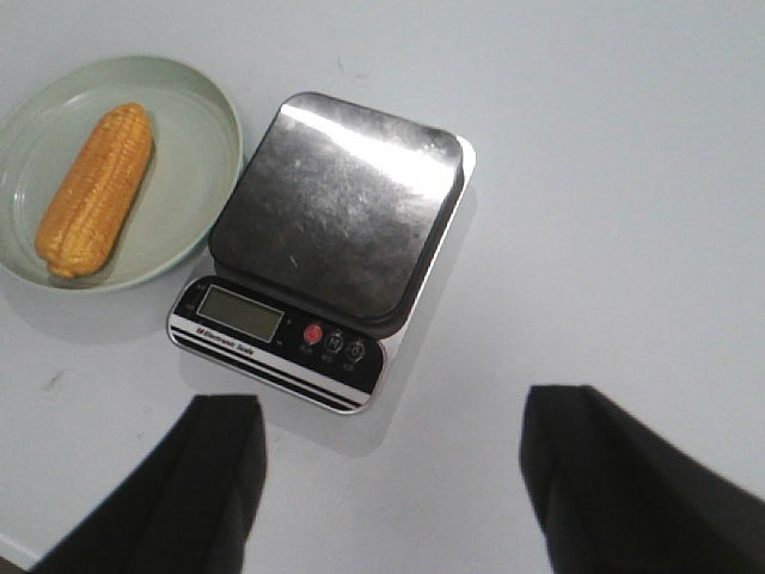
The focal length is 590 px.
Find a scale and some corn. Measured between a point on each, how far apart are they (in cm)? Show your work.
Scale: pixel (328, 232), depth ≈ 37.6 cm
Corn: pixel (84, 220), depth ≈ 39.3 cm
Gap in the image plane ≈ 16.3 cm
Depth gap = 39.3 − 37.6 = 1.7 cm
Straight-line distance = √(gap in the image plane² + depth gap²) = √(16.3² + 1.7²) = 16.4 cm
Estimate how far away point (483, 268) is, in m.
0.40
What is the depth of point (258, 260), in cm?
37.4
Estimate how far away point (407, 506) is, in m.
0.34
